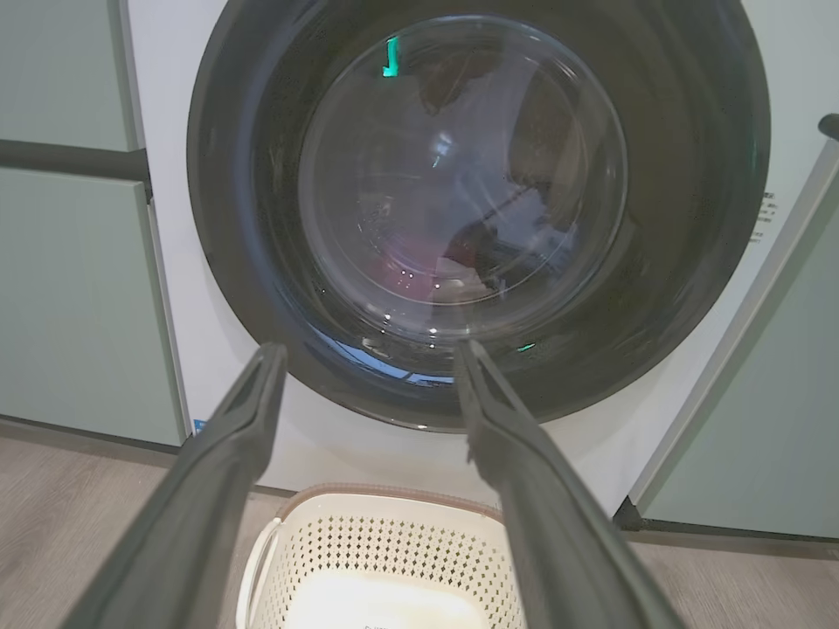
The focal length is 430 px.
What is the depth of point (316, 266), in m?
0.462
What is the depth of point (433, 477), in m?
0.584
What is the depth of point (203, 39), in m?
0.354
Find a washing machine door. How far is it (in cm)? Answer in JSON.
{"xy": [698, 219], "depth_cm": 35.6}
